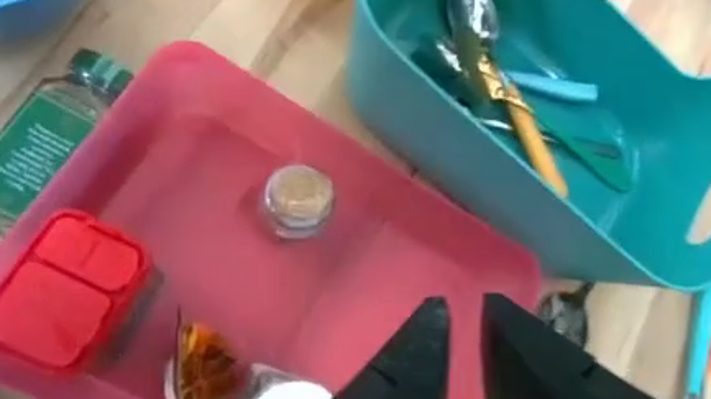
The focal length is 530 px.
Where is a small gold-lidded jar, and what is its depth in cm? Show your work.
Location: (296, 197)
Edges: (261, 201), (334, 201)
Size in the image = 334 − 261 = 73 px
True size ≈ 3.9 cm
Distance from the camera = focal length × true size / size in the image = 530 × 3.9 / 73 = 28.3 cm
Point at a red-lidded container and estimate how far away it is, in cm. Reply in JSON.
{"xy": [63, 278], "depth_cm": 22.4}
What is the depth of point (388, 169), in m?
0.312
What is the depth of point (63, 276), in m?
0.224
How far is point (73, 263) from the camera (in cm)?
22.6
